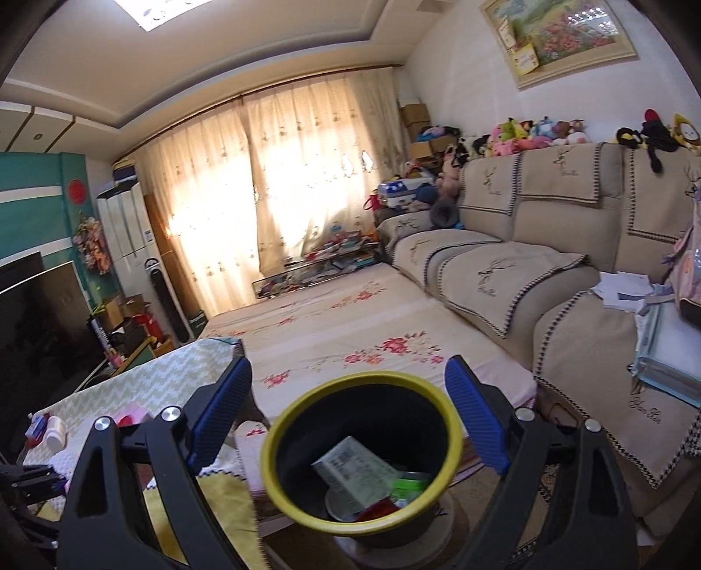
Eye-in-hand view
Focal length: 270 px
closer one (the surface at column 369, row 169, the surface at column 554, row 185) - The surface at column 554, row 185
range to the surface at column 411, row 199 - 2.22 m
the surface at column 348, row 312 camera range - 1.77 m
viewer distance to the surface at column 287, row 451 - 0.30 m
camera depth of the surface at column 154, row 295 - 2.13 m
